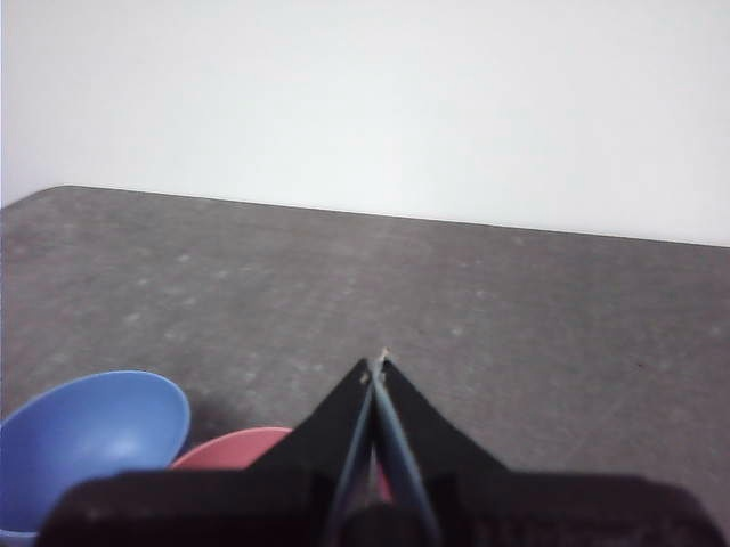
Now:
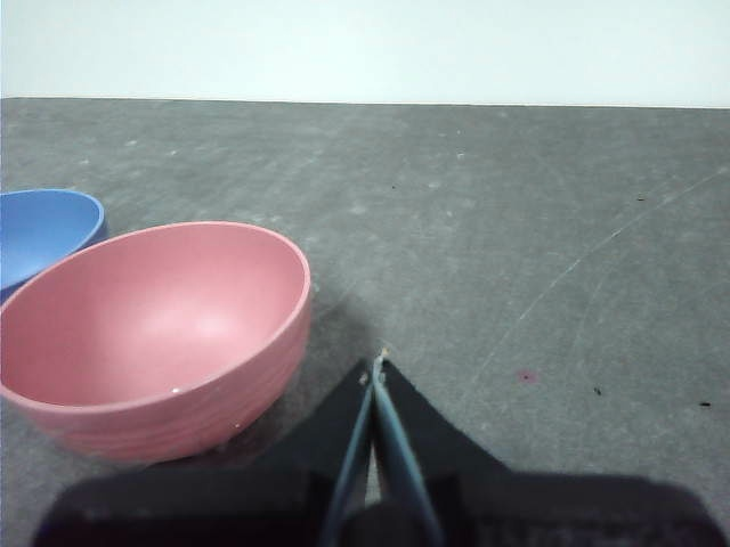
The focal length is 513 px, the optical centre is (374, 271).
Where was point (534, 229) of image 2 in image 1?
[546, 397]
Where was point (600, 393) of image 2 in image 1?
out of view
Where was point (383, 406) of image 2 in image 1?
on the gripper
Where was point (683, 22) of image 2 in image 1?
[687, 170]
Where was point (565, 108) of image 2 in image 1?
[575, 235]
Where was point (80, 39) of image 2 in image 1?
[133, 143]
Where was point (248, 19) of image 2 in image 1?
[289, 140]
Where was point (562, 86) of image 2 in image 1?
[574, 214]
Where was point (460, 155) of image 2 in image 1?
[479, 293]
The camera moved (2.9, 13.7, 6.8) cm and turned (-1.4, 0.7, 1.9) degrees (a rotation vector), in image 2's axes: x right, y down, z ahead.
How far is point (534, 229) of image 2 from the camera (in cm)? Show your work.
Match in image 1: (546, 397)
Lens distortion: small
Corrected for the turn = (546, 397) rotated by (1.4, -0.7, -1.9) degrees = (542, 378)
Shift in y = 378 − 229 = 149 px
Pixels from centre = 378 − 271 = 107 px
Depth = (focal length × move down − pixels from centre × move ahead) / shift = (513 × 13.7 − 107 × 6.8) / 149 = (7028.1 − 727.6) / 149 = 6300.5 / 149 = 42.3 cm
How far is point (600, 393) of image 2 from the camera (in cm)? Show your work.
Match in image 1: out of view, so can't triangulate
Depth ≈ 27.8 cm
